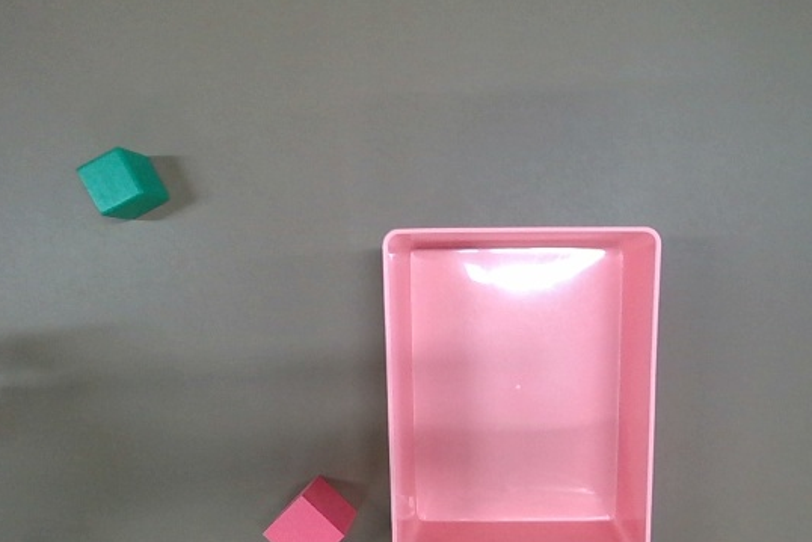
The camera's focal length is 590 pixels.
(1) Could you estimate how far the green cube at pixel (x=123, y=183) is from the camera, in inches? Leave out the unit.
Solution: 21.6
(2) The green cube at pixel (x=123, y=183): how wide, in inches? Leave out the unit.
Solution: 2.5
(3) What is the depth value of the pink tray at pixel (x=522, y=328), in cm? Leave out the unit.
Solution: 60.9
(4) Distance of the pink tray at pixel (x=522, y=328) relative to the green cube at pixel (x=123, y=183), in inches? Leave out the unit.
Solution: 16.2
